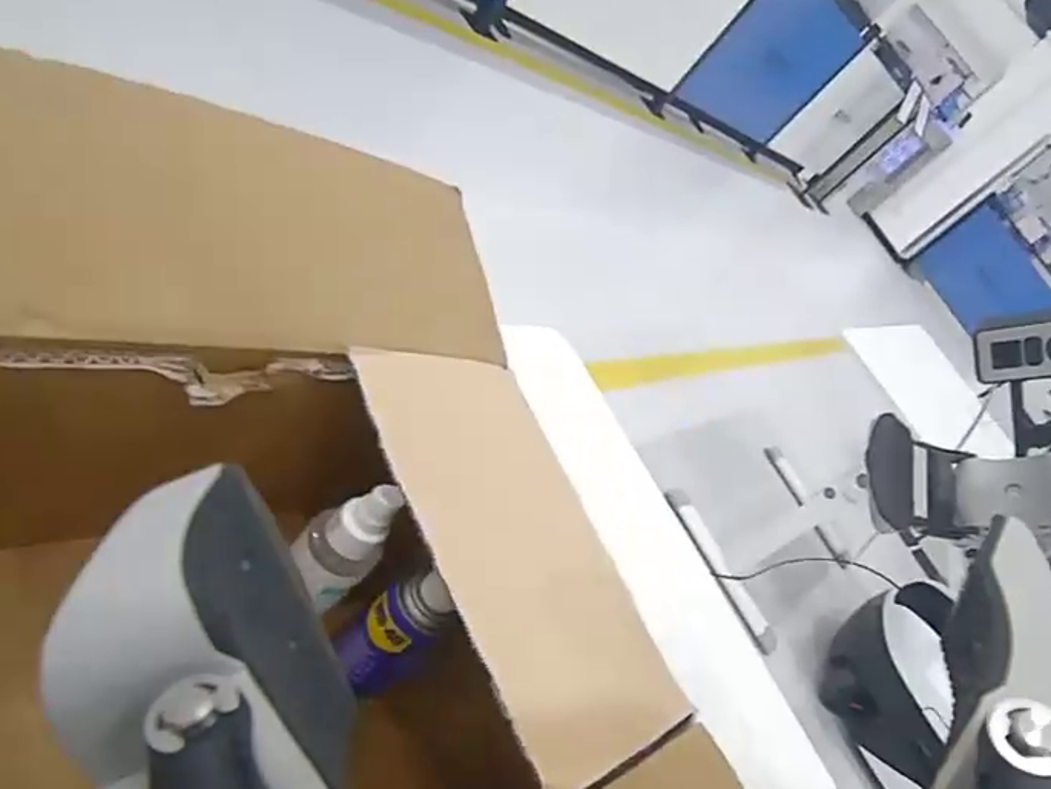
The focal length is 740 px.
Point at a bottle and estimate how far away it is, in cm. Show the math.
Location: (338, 551)
Opposite edges: (323, 512), (374, 568)
Span in the image = sqrt((374 - 323)^2 + (568 - 512)^2) = 76 px
True span: about 3.7 cm
Distance = focal length * true span / span in the image = 740 * 3.7 / 76 = 36.0 cm
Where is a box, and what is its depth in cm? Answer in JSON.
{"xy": [65, 292], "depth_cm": 26.2}
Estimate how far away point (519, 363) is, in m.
0.75
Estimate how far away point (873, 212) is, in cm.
670.3
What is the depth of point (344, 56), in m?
2.08
